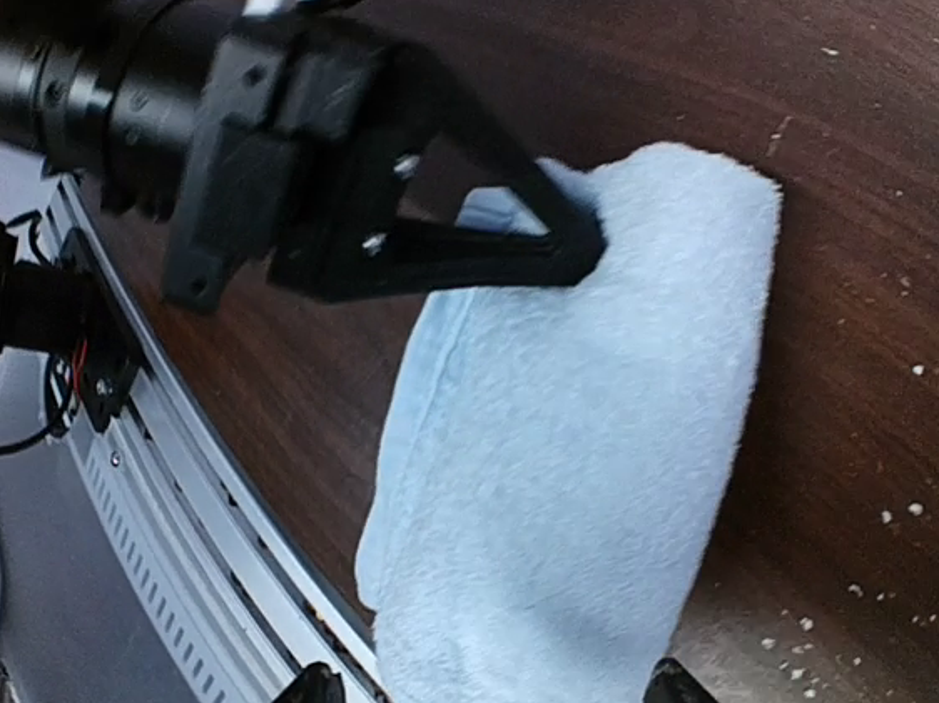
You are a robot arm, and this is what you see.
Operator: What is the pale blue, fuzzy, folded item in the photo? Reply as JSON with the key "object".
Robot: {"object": "towel"}
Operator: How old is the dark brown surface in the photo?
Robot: Can't tell from the photo
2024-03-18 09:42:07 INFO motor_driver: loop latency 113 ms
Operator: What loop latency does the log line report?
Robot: 113 ms
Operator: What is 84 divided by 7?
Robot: 12
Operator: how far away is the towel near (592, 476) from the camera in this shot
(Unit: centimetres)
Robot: 13.8 cm
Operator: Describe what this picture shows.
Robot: A black robot gripper is at a folded pale blue towel on a dark brown surface scattered with small white specks, with a metal rail to the left.
